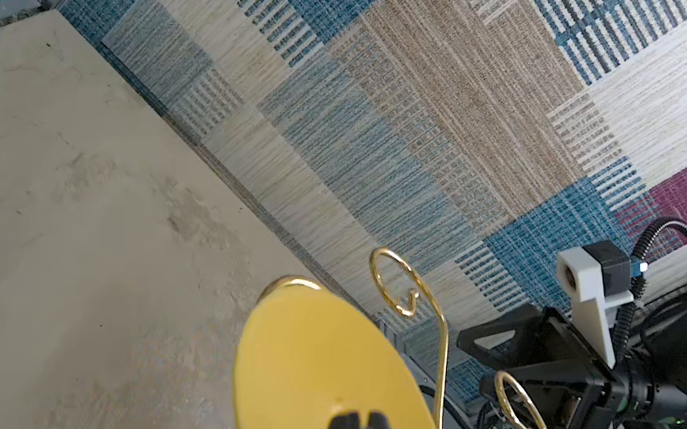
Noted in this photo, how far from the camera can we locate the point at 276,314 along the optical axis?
0.449ft

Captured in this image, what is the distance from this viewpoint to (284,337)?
0.444ft

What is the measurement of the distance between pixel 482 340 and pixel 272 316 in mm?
380

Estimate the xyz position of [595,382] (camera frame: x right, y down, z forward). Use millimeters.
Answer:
(190, 117, 384)

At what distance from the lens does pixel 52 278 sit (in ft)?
1.575

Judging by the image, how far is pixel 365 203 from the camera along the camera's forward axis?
826 millimetres

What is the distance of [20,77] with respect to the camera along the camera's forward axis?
557 mm

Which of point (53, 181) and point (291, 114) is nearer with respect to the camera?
point (53, 181)

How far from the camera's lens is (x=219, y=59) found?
0.720 metres

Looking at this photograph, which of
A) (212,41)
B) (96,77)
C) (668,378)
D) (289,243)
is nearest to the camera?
(668,378)

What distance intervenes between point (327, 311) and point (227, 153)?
686 mm

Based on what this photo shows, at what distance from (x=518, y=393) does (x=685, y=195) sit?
0.556m

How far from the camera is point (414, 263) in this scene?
880 millimetres

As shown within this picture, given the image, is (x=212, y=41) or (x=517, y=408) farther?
(x=212, y=41)

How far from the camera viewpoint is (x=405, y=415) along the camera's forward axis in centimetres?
15.5

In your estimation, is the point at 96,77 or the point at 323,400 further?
the point at 96,77

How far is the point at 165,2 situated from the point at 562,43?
556 millimetres

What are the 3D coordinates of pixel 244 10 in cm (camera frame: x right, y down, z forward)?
(-13.9, -27.0, 68.0)

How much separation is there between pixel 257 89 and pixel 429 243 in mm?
371

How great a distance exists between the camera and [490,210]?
2.655 ft

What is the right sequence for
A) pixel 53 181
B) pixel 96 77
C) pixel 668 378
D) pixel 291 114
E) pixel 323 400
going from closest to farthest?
1. pixel 323 400
2. pixel 668 378
3. pixel 53 181
4. pixel 96 77
5. pixel 291 114

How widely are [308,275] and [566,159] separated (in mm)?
441

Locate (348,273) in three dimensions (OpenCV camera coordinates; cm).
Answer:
(0.8, 9.4, 90.5)
